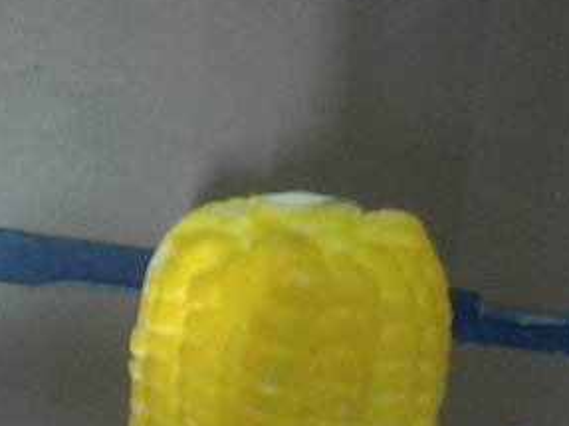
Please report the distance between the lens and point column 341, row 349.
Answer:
The estimated depth of point column 341, row 349 from the camera is 12.8 centimeters.
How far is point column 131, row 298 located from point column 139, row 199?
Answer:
The real-world distance between point column 131, row 298 and point column 139, row 199 is approximately 1.9 centimeters.
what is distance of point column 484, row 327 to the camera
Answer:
The distance between the lens and point column 484, row 327 is 18.0 centimeters.
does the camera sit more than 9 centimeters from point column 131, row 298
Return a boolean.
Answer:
true
